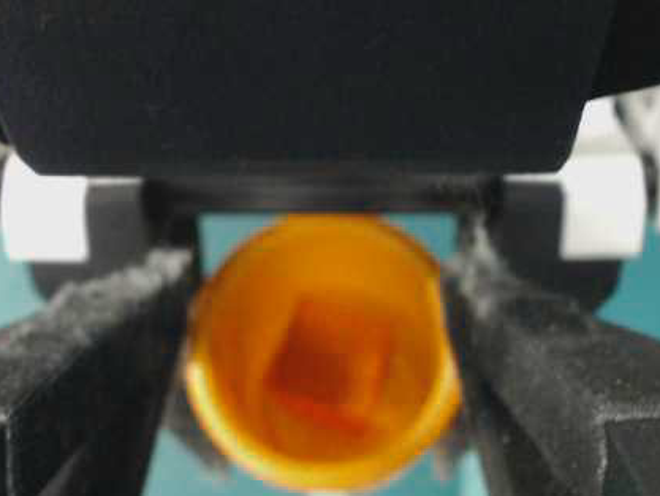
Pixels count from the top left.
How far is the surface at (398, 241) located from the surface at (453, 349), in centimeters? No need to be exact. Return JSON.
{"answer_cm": 2}
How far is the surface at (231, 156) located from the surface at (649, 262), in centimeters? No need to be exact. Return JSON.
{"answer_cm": 31}
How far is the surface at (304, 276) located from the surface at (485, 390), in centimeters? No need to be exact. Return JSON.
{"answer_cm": 4}
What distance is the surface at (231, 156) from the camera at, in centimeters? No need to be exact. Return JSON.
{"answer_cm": 11}
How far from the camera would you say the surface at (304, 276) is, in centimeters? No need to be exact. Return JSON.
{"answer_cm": 16}
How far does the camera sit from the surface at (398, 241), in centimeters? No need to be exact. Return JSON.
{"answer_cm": 16}
